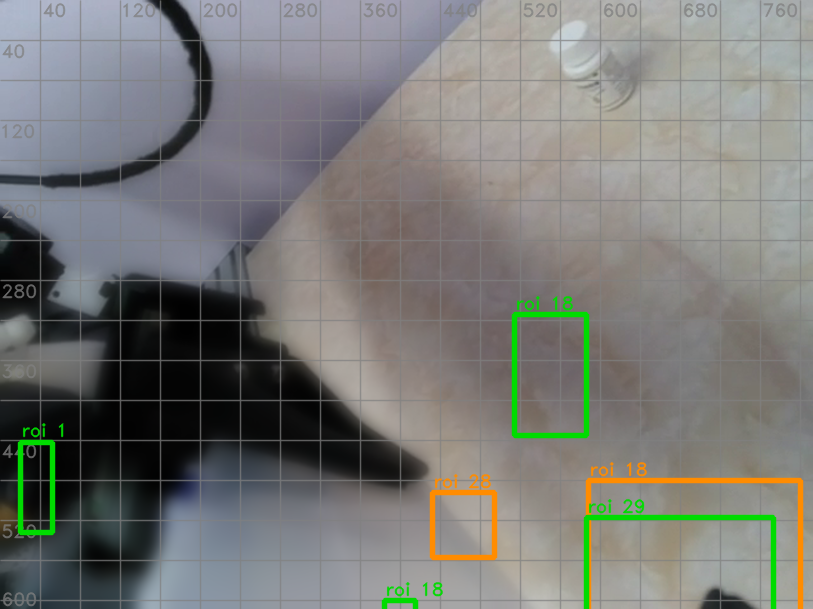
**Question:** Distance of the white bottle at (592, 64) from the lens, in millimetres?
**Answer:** 393

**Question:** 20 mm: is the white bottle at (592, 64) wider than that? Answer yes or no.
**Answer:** yes

